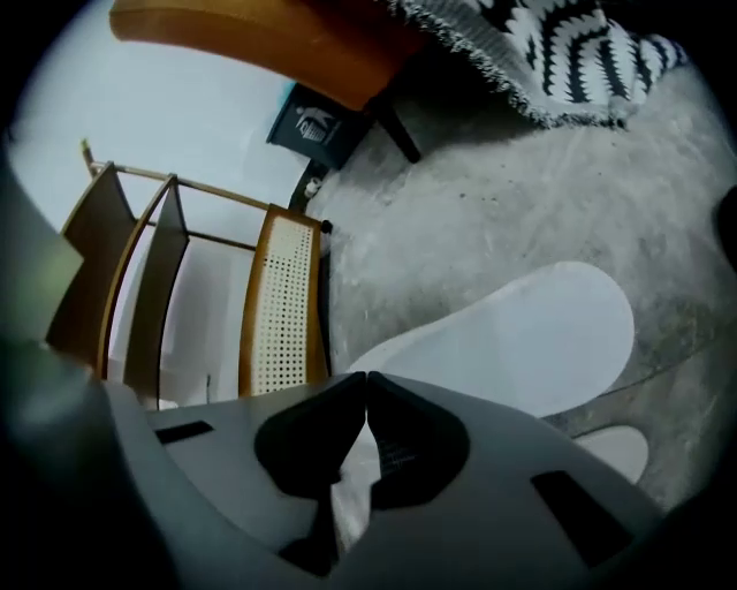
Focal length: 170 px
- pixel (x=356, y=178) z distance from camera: 19 inches
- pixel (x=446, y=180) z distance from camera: 9 inches
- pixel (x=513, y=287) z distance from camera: 6 inches
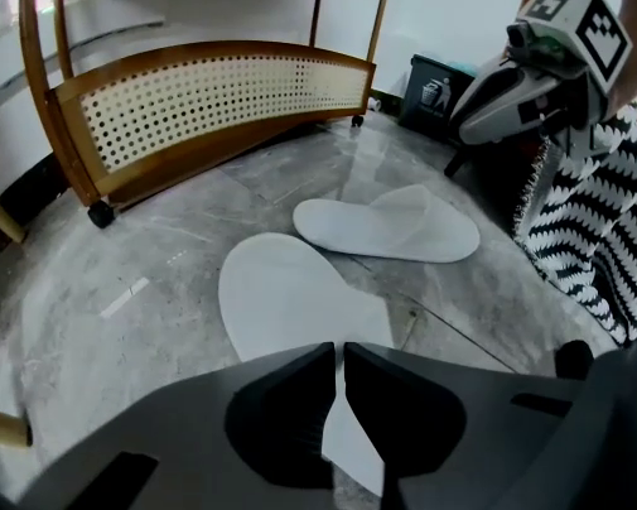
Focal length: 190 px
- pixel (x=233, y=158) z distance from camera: 13 inches
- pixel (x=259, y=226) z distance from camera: 9 inches
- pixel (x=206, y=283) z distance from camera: 7 inches
